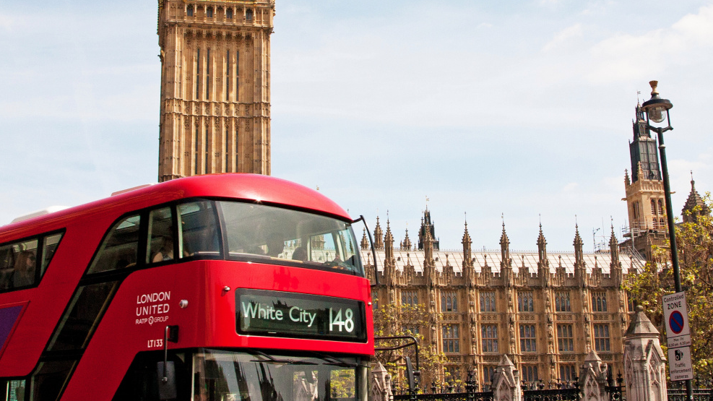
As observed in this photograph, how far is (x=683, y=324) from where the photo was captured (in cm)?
1469

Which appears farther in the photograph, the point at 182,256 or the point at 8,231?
the point at 8,231

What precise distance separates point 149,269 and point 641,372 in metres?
12.5

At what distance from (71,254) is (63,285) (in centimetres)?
36

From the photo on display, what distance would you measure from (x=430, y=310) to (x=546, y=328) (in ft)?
37.2

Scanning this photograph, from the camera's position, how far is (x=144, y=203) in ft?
30.4

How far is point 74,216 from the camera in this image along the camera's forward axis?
33.6 feet

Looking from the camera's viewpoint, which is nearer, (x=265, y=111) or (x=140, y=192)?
(x=140, y=192)

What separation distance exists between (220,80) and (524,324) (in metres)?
31.3

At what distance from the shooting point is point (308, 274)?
897cm

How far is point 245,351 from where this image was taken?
27.2 feet

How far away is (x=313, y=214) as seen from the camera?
9594 mm

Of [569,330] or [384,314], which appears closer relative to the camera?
[384,314]

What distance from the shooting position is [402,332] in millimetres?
48949

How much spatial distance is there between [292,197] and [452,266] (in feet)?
211

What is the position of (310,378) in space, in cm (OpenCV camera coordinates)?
(-47, 177, 867)

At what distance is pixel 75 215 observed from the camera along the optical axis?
10.2 meters

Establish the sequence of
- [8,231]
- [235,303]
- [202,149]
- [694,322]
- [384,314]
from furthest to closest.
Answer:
[202,149] > [384,314] > [694,322] > [8,231] > [235,303]

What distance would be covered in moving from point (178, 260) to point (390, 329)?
125 feet

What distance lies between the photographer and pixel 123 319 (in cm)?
903

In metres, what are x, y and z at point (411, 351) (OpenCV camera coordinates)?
(2.90, 8.05, 46.61)

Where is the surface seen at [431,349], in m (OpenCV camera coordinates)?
(4.49, 8.93, 52.51)

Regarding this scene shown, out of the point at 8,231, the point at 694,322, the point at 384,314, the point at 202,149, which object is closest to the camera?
the point at 8,231
